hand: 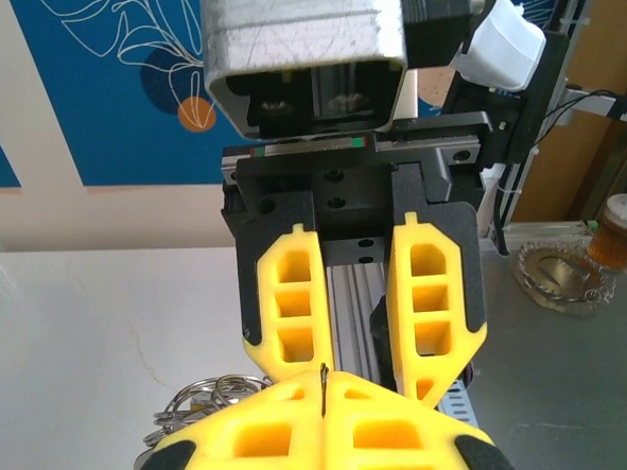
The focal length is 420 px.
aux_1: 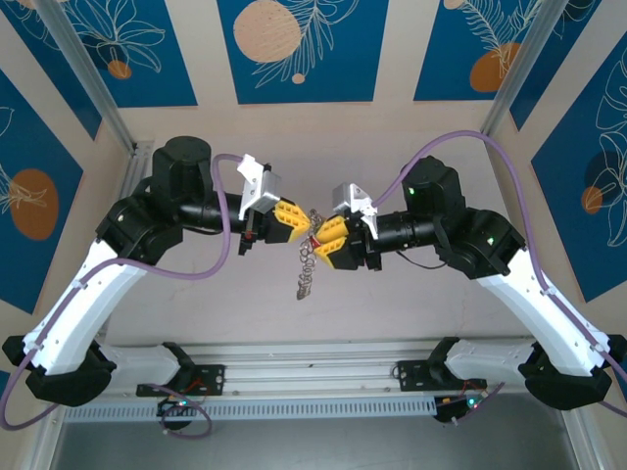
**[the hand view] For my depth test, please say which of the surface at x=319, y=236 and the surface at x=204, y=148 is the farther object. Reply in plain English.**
Of the surface at x=319, y=236 and the surface at x=204, y=148, the one with the larger depth is the surface at x=204, y=148.

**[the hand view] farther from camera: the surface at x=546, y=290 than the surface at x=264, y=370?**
yes

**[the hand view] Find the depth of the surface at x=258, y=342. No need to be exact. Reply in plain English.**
The range from the camera to the surface at x=258, y=342 is 0.13 m.

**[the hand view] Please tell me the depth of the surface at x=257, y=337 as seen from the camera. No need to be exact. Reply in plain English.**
The surface at x=257, y=337 appears at a camera distance of 0.13 m.

